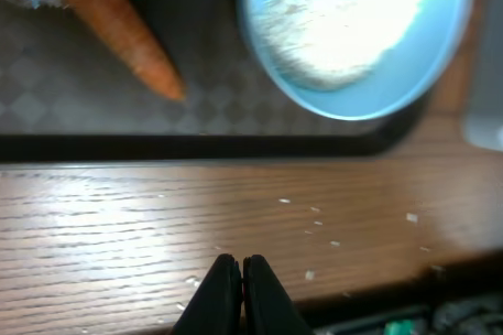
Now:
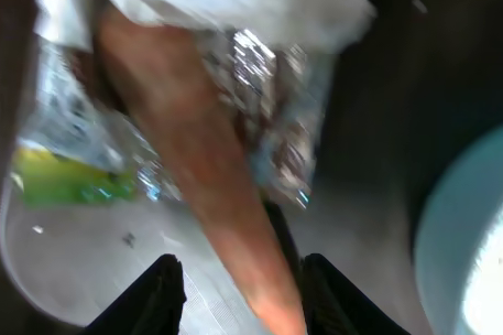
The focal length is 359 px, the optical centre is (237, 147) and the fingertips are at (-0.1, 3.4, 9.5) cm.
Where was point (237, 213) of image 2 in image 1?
out of view
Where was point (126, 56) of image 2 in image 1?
out of view
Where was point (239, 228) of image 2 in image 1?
[105, 0]
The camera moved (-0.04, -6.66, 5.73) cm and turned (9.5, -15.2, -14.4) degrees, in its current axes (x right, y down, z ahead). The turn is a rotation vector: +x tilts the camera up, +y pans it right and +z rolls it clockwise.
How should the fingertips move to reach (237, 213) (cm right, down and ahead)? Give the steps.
Match in image 1: out of view, so can't triangulate
Depth by eye: about 10.8 cm
Right of the camera = (x - centre x) * depth / focal length = (237 - 237) * 10.8 / 359 = 0.0 cm
Down from the camera = (y - centre y) * depth / focal length = (213 - 147) * 10.8 / 359 = 2.0 cm
Offset = (right, down, depth) - fingertips = (0.0, 2.0, 10.8) - (-0.1, 3.4, 9.5) = (0.1, -1.4, 1.3) cm
Between the fingers? no
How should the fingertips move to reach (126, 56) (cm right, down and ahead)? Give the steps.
Match in image 1: out of view, so can't triangulate
Depth by eye: about 9.1 cm
Right of the camera = (x - centre x) * depth / focal length = (126 - 237) * 9.1 / 359 = -2.8 cm
Down from the camera = (y - centre y) * depth / focal length = (56 - 147) * 9.1 / 359 = -2.3 cm
Offset = (right, down, depth) - fingertips = (-2.8, -2.3, 9.1) - (-0.1, 3.4, 9.5) = (-2.7, -5.7, -0.4) cm
Between the fingers? no
